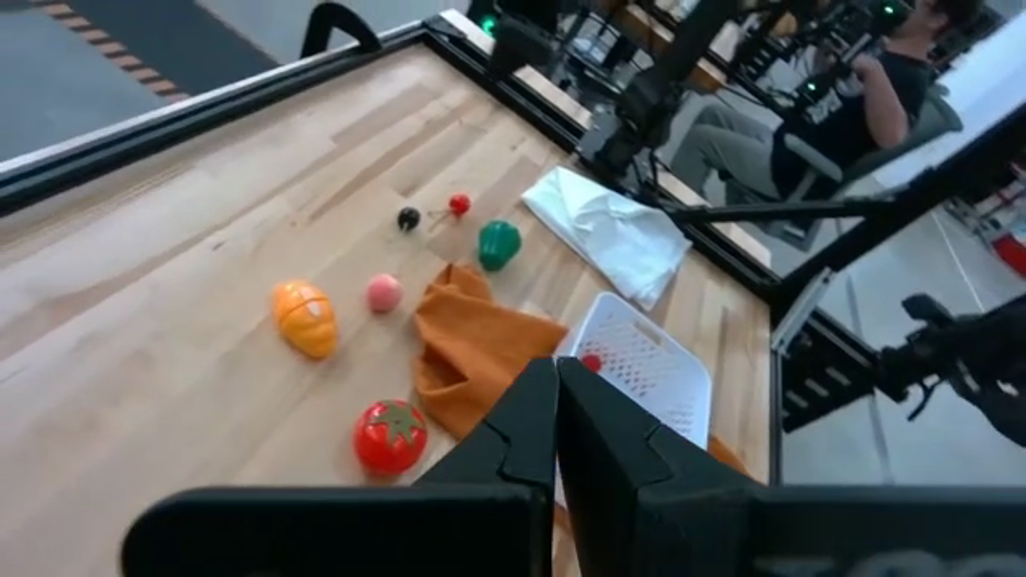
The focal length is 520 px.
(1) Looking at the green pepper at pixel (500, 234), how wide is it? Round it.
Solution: 5 centimeters
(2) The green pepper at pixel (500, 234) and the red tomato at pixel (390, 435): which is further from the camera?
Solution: The green pepper
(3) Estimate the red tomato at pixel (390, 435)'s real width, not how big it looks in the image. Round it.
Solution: 5 centimeters
